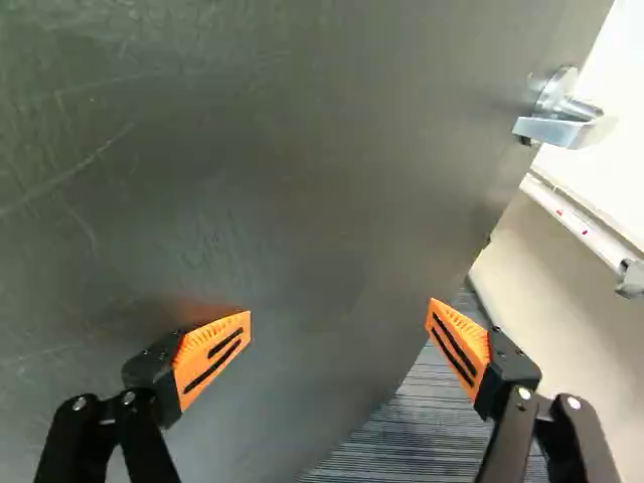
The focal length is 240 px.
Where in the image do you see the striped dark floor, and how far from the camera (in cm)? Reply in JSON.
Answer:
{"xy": [419, 432], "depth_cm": 85.5}

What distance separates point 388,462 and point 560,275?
0.949 m

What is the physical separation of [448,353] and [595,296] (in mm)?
1053

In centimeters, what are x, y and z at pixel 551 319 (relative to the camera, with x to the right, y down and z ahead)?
(88.2, 27.0, 93.6)

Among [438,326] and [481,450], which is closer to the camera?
[438,326]

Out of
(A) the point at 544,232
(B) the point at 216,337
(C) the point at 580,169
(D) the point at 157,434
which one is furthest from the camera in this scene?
(A) the point at 544,232

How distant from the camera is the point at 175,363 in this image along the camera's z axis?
0.372 feet

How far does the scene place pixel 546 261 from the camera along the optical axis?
994mm

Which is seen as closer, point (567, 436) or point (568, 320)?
point (567, 436)

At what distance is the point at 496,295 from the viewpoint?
123.0 centimetres

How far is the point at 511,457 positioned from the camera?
3.07 inches

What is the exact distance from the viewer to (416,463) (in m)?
0.788

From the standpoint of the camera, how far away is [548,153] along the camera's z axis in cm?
85.8

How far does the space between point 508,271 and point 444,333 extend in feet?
4.330

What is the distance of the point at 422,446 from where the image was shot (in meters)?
0.824

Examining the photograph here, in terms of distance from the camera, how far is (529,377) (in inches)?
4.14

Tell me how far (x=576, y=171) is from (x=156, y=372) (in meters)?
1.126

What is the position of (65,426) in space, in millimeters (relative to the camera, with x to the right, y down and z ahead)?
(-103, 68, 88)
